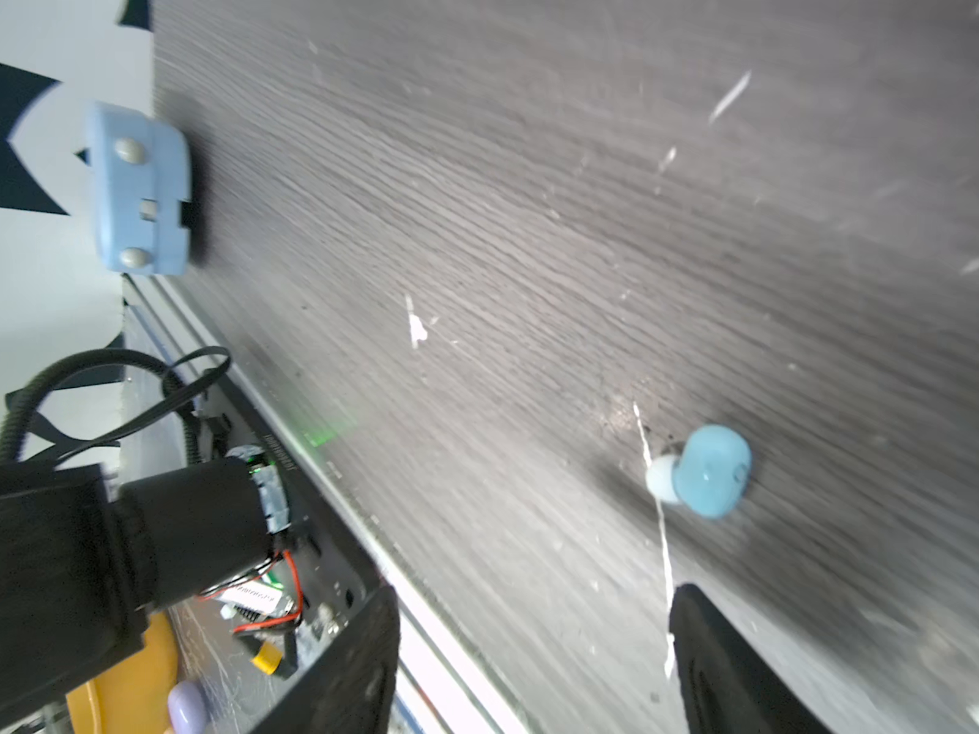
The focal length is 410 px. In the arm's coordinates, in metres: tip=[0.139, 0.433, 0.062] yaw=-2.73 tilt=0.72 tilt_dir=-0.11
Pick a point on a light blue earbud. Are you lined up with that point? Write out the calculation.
Light blue earbud: at (701, 478)
Where the gripper would land if it went straight down: (618, 527)
Offset right in the image ≈ 0.027 m
Offset up in the image ≈ 0.025 m
Image right, in the arm's axes = (cos(yaw), sin(yaw)) = (cos(-2.73), sin(-2.73)) = (-0.916, -0.400)
Image up, in the arm's axes = (-sin(yaw), cos(yaw)) = (0.400, -0.916)
Move = offset right × image right + offset up × image up = 0.027 × (-0.916, -0.400) + 0.025 × (0.400, -0.916) = (-0.015, -0.034) m
Goal = tip + move = (0.139, 0.433) + (-0.015, -0.034) = (0.124, 0.399) m
Length of the move = √((-0.015)² + (-0.034)²) = 0.037 m
Lined up (within 0.02 m)? 0.037 ≥ 0.02, so no
